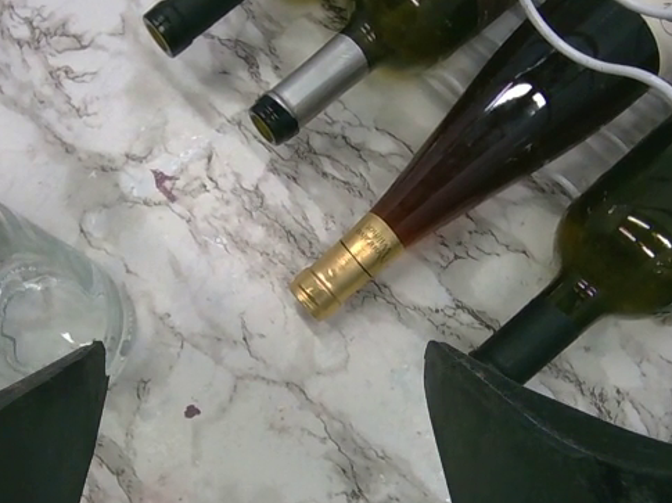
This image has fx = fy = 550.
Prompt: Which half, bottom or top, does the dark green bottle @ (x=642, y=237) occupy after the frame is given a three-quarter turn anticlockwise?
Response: bottom

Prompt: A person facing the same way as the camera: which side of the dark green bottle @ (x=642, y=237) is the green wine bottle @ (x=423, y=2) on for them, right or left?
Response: left

